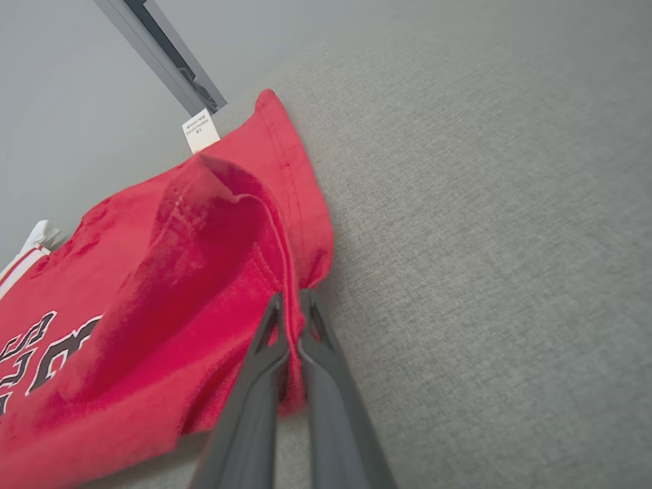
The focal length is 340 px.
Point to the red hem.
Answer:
[292,274]

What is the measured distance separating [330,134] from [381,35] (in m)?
0.117

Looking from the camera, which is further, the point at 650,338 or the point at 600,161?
the point at 600,161

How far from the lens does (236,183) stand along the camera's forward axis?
13.9cm

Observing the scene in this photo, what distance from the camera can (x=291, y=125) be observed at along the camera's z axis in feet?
0.698

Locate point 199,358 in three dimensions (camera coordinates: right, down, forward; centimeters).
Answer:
(-5.2, 4.8, 13.4)

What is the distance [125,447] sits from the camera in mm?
120

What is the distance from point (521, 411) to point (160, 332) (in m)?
0.135

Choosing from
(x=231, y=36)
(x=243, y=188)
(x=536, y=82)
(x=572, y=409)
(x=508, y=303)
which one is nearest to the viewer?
(x=572, y=409)

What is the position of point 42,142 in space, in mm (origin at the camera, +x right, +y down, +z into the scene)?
(-531, -193, 564)

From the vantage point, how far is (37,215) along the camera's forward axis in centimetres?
63.9

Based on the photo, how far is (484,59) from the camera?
186mm

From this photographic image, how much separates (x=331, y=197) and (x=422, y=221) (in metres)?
0.049

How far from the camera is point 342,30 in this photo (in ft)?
0.991

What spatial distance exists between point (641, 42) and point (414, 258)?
14.3cm

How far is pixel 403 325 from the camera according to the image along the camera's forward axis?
121 mm

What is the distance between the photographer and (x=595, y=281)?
0.350 feet

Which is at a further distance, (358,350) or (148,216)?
(148,216)
